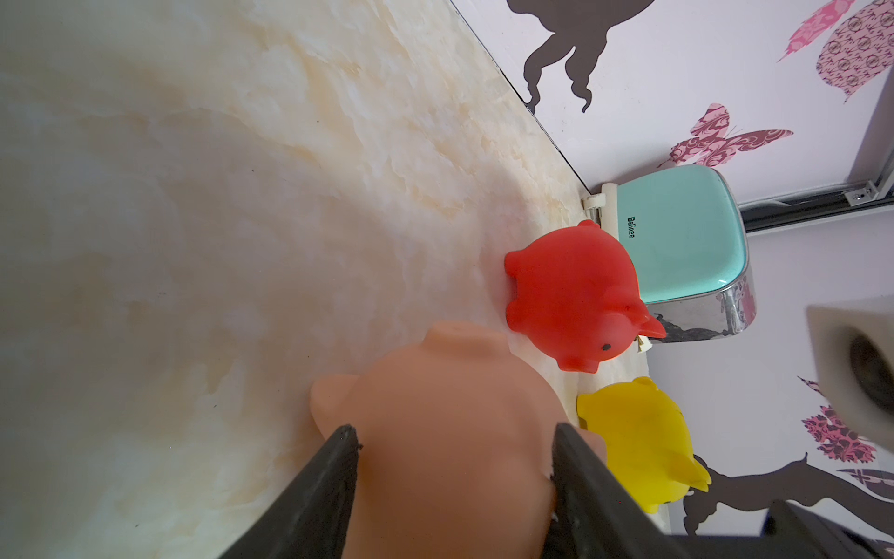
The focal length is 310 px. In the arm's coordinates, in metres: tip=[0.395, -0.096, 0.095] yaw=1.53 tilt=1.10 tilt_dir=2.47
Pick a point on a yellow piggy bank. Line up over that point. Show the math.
Yellow piggy bank: pixel (638, 445)
Going straight down, the gripper lands at: (319, 423)
Gap right in the picture ~ 0.310 m
Gap up in the picture ~ -0.038 m
Picture right, in the arm's axes = (cos(yaw), sin(yaw)) = (cos(1.53), sin(1.53)) = (0.041, 0.999)
Picture up, in the arm's axes = (-sin(yaw), cos(yaw)) = (-0.999, 0.041)
Move = gap right * picture right + gap up * picture up = 0.310 * (0.041, 0.999) + (-0.038) * (-0.999, 0.041) = (0.051, 0.308) m
New position = tip + move = (0.395, -0.096) + (0.051, 0.308) = (0.446, 0.212) m
Distance to move = sqrt(0.051**2 + 0.308**2) = 0.312 m
Lined up before the move (within 0.02 m)? 0.312 >= 0.02, so no
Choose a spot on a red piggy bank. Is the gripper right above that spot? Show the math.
Red piggy bank: pixel (576, 295)
Going straight down, the gripper lands at: (319, 423)
Gap right in the picture ~ 0.160 m
Gap up in the picture ~ 0.077 m
Picture right, in the arm's axes = (cos(yaw), sin(yaw)) = (cos(1.53), sin(1.53)) = (0.041, 0.999)
Picture up, in the arm's axes = (-sin(yaw), cos(yaw)) = (-0.999, 0.041)
Move = gap right * picture right + gap up * picture up = 0.160 * (0.041, 0.999) + 0.077 * (-0.999, 0.041) = (-0.070, 0.163) m
New position = tip + move = (0.395, -0.096) + (-0.070, 0.163) = (0.325, 0.067) m
Distance to move = sqrt((-0.070)**2 + 0.163**2) = 0.177 m
Lined up (within 0.02 m)? 0.177 >= 0.02, so no
